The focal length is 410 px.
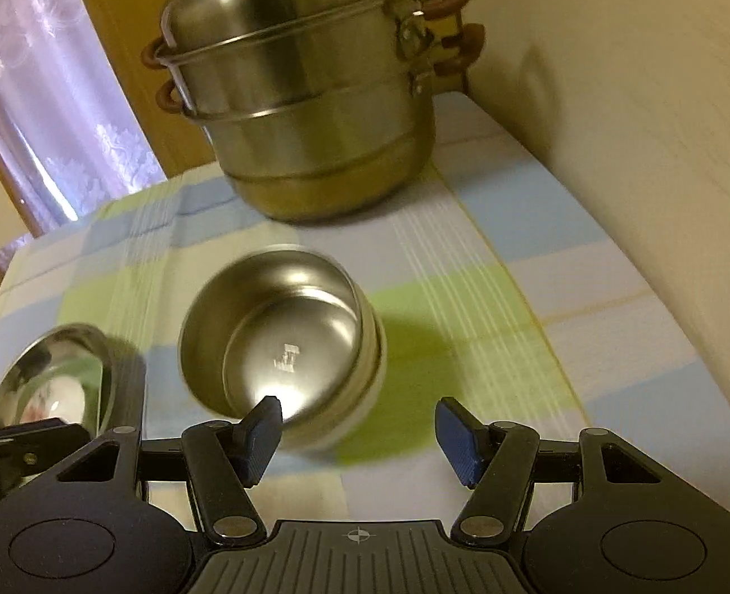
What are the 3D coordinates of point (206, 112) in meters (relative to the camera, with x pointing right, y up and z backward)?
(-0.154, 0.181, -0.363)

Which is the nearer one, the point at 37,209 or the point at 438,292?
the point at 438,292

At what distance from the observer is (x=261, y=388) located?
269 mm

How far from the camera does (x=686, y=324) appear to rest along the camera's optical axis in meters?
0.281

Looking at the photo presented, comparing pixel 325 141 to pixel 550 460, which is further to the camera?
pixel 325 141

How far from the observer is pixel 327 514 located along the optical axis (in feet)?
0.832

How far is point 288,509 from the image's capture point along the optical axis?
259 millimetres

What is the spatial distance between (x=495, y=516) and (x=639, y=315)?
1.043ft

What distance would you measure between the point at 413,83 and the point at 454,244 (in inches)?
6.31

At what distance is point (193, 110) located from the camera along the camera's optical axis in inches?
14.81

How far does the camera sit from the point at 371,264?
0.398 metres

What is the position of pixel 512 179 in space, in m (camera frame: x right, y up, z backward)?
(0.165, 0.132, -0.440)

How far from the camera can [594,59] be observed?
0.296 m

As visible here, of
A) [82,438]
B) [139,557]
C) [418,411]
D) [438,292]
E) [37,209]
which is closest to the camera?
[139,557]

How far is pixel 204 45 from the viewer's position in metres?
0.305

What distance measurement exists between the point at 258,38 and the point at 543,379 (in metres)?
0.345

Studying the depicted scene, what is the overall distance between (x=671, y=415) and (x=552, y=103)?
0.341 metres

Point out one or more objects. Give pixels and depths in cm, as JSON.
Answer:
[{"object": "plate", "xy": [95, 349], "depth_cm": 36.5}, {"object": "steel bowl", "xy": [275, 338], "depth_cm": 27.9}]
